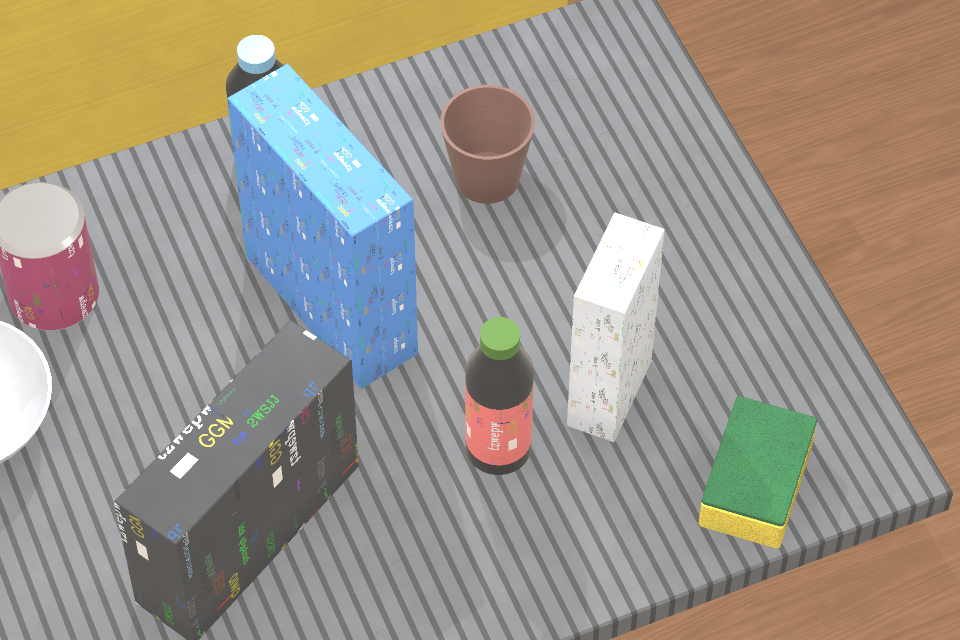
- In three-dimensional space, how far apart are the sponge at (757, 472) and the box at (239, 481)? No need to be exact.
- 41 cm
- Say how far point (150, 115) is from the cup at (487, 140). No need to be exact.
- 43 cm
- Give me the range from the camera to the sponge at (757, 472). No need to be exact.
- 210 cm
- camera to the box at (239, 481) distance pls
No need to be exact.
- 197 cm
